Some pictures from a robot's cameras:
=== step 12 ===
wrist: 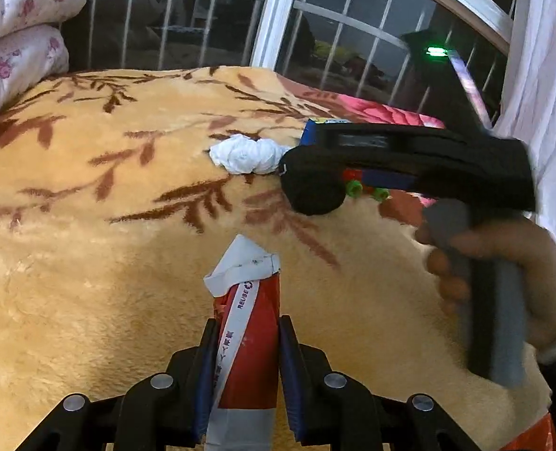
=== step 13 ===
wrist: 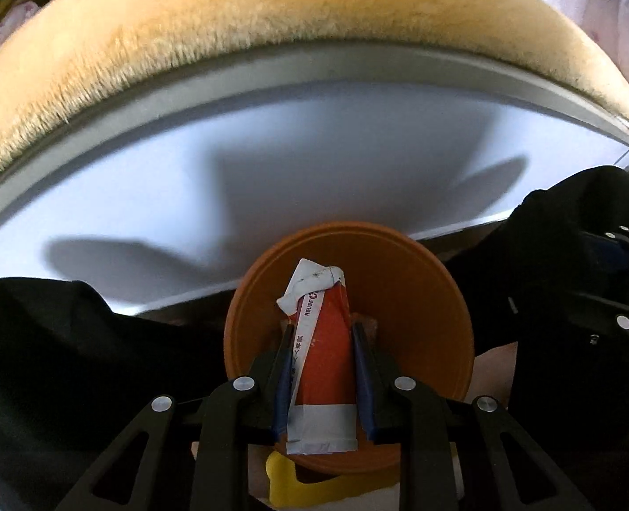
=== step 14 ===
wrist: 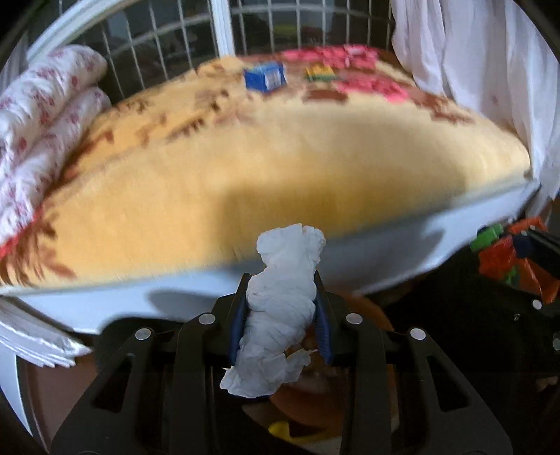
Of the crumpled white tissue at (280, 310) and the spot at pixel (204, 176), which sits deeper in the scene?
The spot at pixel (204, 176).
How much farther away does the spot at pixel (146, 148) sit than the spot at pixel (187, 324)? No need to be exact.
About 7 inches.
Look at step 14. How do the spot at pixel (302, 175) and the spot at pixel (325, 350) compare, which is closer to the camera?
The spot at pixel (325, 350).
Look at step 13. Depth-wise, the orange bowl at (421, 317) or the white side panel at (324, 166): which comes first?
The white side panel.
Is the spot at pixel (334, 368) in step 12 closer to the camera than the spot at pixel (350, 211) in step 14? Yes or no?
Yes.
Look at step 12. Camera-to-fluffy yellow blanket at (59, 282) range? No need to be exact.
About 5 inches.
